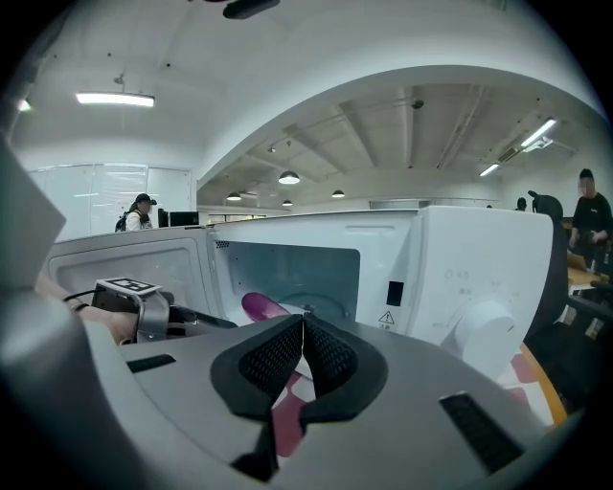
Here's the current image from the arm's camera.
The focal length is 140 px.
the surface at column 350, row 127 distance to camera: 3047 millimeters.
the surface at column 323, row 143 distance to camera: 3806 millimeters.
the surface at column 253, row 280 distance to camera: 382 millimeters.
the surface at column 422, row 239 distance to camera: 75 millimeters.
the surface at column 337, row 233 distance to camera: 127 millimeters.
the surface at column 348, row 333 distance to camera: 74 millimeters.
